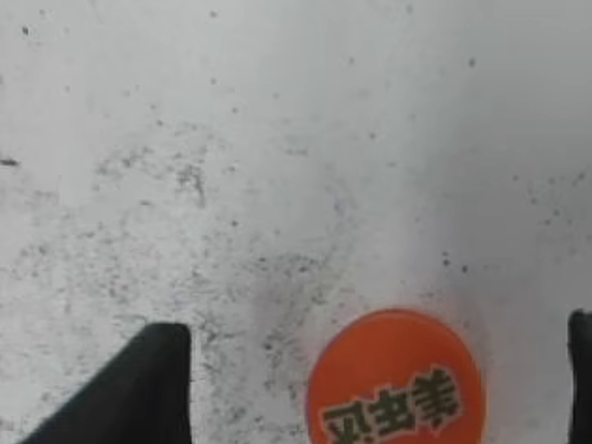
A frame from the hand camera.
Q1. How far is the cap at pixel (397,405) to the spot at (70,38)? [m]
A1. Best guess: 0.09 m.

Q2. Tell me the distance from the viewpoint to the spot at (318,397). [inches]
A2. Close to 6 in.

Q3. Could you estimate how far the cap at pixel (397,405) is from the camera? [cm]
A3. Its depth is about 14 cm.

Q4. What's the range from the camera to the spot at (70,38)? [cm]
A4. Close to 17 cm.

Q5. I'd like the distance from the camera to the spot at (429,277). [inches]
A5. I'd say 6 in.

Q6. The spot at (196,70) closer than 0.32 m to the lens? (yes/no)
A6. yes

